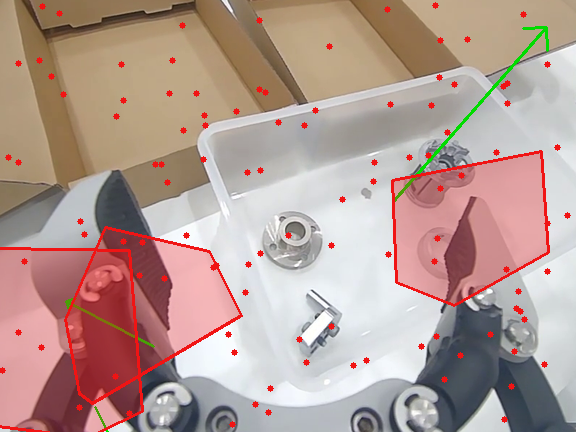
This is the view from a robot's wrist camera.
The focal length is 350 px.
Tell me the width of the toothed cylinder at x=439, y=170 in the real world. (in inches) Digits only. 1.9
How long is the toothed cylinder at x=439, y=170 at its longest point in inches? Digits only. 3.0
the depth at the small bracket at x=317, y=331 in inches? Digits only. 10.9
